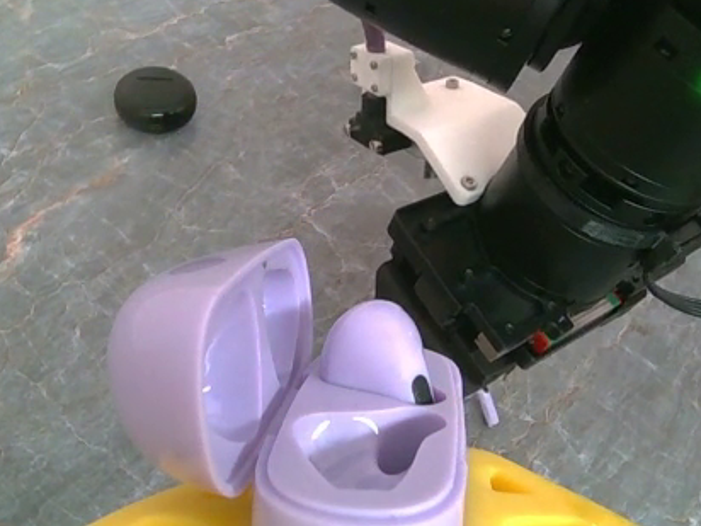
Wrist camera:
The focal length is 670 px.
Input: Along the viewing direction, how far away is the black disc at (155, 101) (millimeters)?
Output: Roughly 401 mm from the viewpoint.
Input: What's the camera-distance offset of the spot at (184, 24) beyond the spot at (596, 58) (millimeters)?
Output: The gap is 301 mm.
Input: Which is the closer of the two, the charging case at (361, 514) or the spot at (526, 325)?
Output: Should be the charging case at (361, 514).
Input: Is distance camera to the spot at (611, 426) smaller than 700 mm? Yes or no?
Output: Yes
